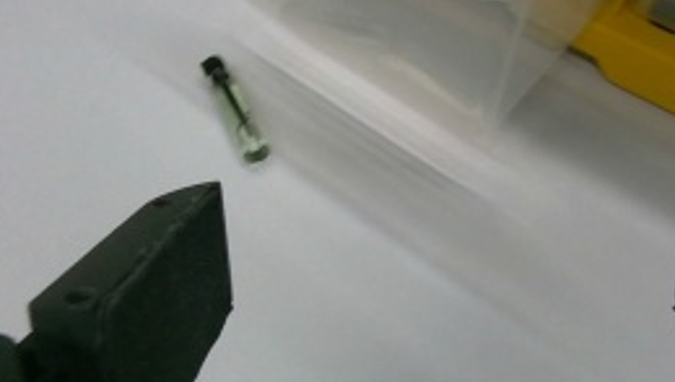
Give me the depth of point (642, 336). (Unit: mm) Reply in plain English. It's 166 millimetres away.
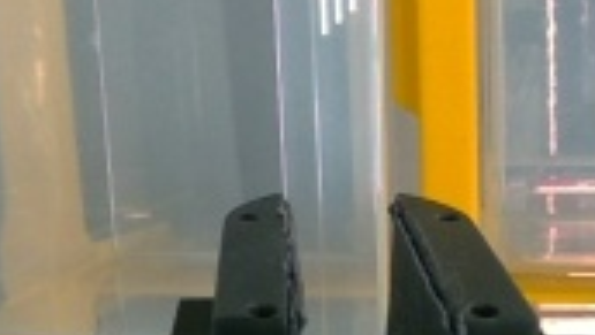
Give me the depth of point (520, 205). (Unit: mm) Reply in plain English. It's 161 millimetres away.
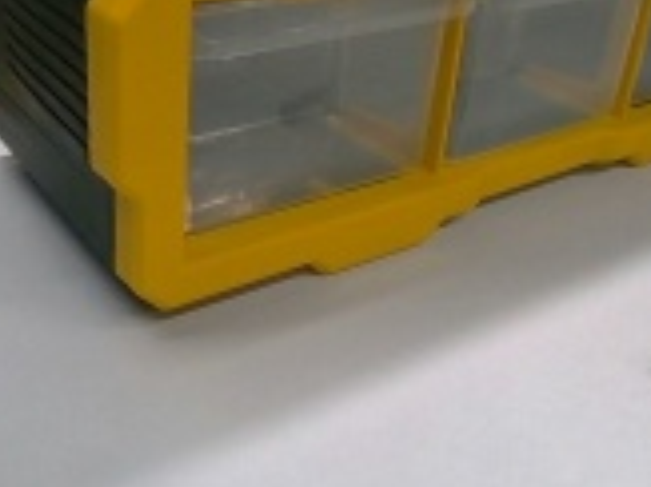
Give me the depth of point (309, 361). (Unit: mm) Reply in plain English. It's 282 millimetres away.
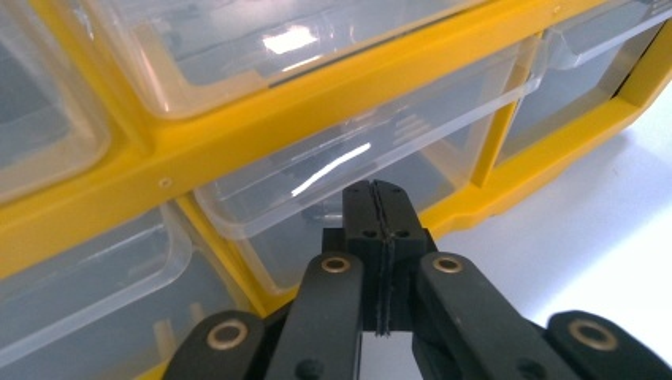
Give me the depth of point (229, 216). (Unit: mm) Reply in plain English. It's 85 millimetres away.
